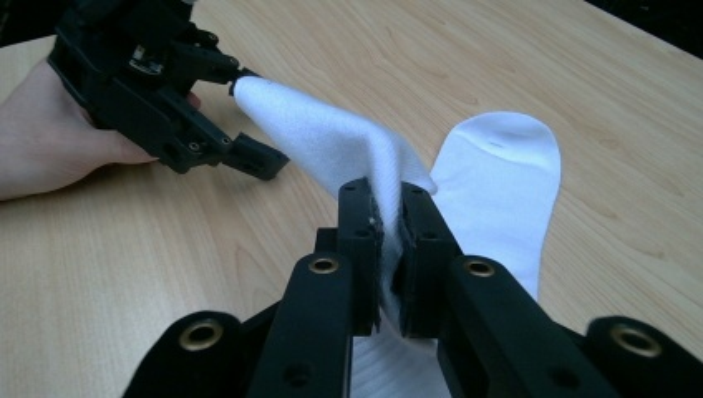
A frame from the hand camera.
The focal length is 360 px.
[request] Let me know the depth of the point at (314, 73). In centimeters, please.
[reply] 32.7
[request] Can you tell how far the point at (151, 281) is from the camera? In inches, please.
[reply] 8.1
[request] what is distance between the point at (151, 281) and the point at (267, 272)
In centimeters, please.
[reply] 6.7
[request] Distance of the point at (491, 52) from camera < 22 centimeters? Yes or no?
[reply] no
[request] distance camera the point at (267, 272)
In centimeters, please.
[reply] 21.1
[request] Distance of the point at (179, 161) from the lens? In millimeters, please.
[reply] 203
